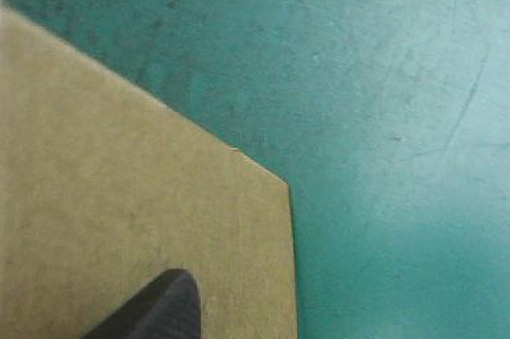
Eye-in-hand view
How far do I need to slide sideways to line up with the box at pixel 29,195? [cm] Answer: 5.3 left
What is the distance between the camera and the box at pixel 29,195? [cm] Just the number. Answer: 10.6
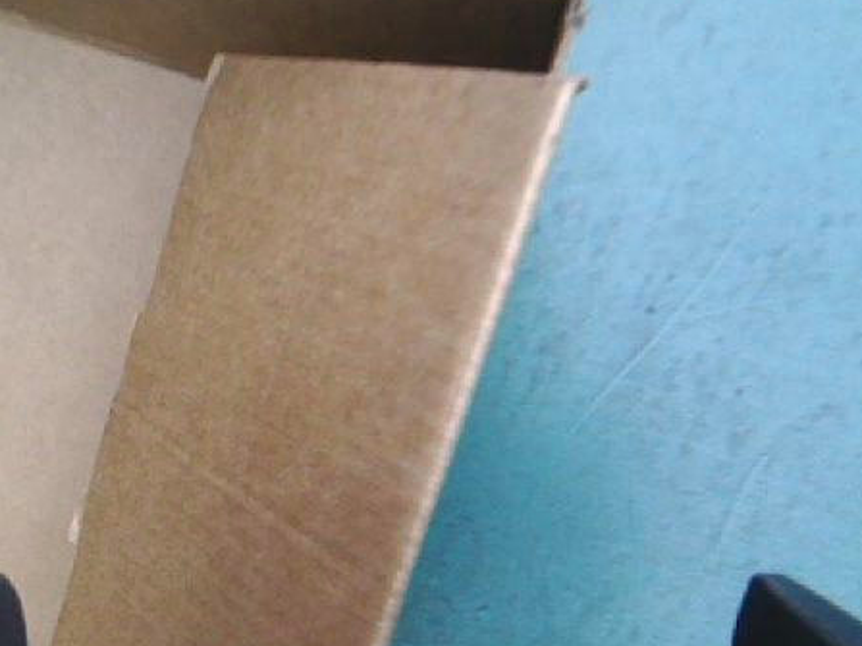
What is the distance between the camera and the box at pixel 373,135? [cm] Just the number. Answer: 16.4
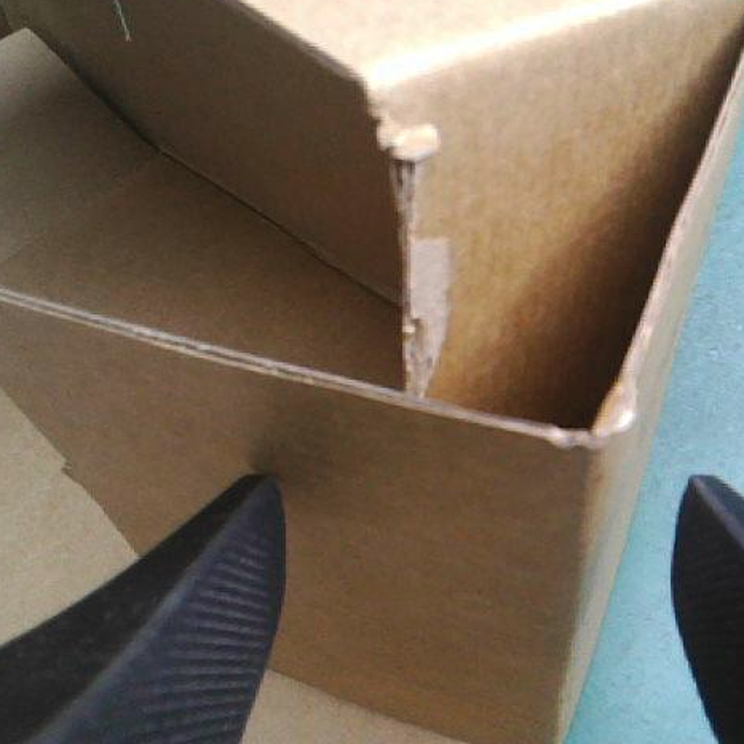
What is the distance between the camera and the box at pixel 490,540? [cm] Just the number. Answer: 11.4
